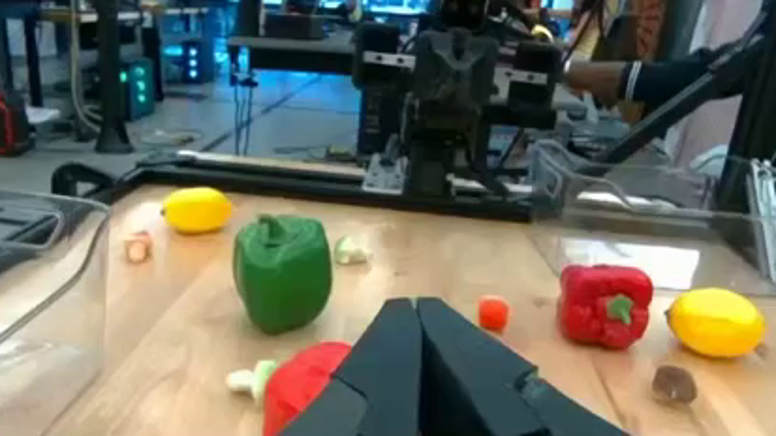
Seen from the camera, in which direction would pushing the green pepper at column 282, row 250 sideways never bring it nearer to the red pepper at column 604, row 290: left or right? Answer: left
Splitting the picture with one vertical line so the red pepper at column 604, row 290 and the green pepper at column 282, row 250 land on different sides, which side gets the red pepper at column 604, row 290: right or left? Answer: right
